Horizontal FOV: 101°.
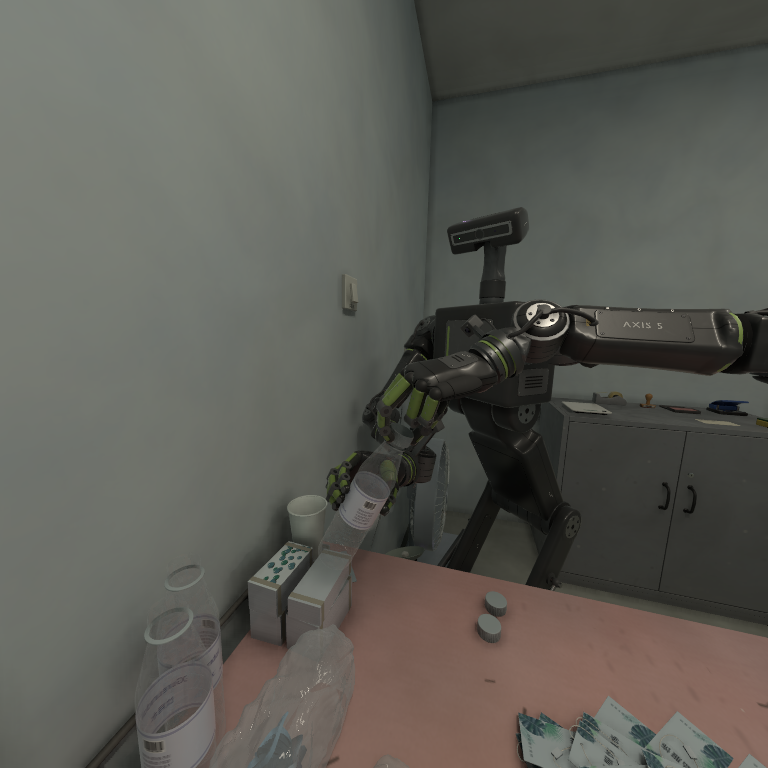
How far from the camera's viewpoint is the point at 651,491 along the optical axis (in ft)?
4.653

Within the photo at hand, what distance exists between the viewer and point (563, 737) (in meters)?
0.365

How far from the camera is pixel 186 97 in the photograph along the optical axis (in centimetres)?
36.2

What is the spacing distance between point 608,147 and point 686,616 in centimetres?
232.8

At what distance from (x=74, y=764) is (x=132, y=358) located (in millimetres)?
386

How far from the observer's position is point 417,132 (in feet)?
5.081

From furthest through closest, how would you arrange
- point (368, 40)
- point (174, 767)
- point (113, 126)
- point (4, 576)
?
point (368, 40) → point (113, 126) → point (174, 767) → point (4, 576)

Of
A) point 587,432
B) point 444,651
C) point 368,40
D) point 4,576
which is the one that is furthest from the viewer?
point 587,432

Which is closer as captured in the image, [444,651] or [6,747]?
[6,747]

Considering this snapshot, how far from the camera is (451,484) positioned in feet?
7.186

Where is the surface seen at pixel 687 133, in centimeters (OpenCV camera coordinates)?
(153.3, -126.5, 159.3)

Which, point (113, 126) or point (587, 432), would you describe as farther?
point (587, 432)

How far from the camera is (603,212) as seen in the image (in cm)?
173.4

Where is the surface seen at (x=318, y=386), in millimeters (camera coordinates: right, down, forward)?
(-150, 6, 720)

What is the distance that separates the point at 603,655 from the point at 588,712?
0.100 m

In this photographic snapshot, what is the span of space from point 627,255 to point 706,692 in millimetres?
1946

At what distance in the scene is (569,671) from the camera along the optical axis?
44.4 centimetres

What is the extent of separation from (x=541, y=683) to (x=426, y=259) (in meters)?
2.002

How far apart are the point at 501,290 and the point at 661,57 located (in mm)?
1907

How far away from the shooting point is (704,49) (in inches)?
59.47

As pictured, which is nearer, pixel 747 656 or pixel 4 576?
pixel 4 576

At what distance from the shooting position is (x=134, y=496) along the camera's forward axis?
33.4cm

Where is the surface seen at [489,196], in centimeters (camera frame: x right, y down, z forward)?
(62.8, -111.5, 187.6)
